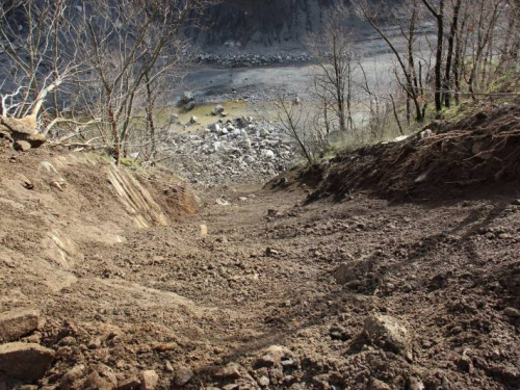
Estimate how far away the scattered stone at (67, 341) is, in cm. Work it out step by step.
Edge pixels: (58, 342), (76, 340)
True span ≈ 10.1 cm
Apparent span = √((76 - 58)² + (342 - 340)²) = 18 px
Focal length ≈ 460 px
Depth = focal length · true span / apparent span = 460 · 10.1 / 18 = 258.1 cm
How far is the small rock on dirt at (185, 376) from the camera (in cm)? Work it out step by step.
Edge pixels: (174, 375), (193, 375)
True span ≈ 9.9 cm
Apparent span = 193 - 174 = 19 px
Depth = focal length · true span / apparent span = 460 · 9.9 / 19 = 239.7 cm
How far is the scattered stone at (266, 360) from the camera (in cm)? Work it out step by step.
Edge pixels: (254, 363), (275, 362)
True span ≈ 11.2 cm
Apparent span = √((275 - 254)² + (363 - 362)²) = 21 px
Depth = focal length · true span / apparent span = 460 · 11.2 / 21 = 245.3 cm
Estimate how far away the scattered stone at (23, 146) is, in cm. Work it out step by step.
Edge pixels: (13, 145), (31, 146)
True span ≈ 22.5 cm
Apparent span = √((31 - 13)² + (146 - 145)²) = 18 px
Depth = focal length · true span / apparent span = 460 · 22.5 / 18 = 575.0 cm
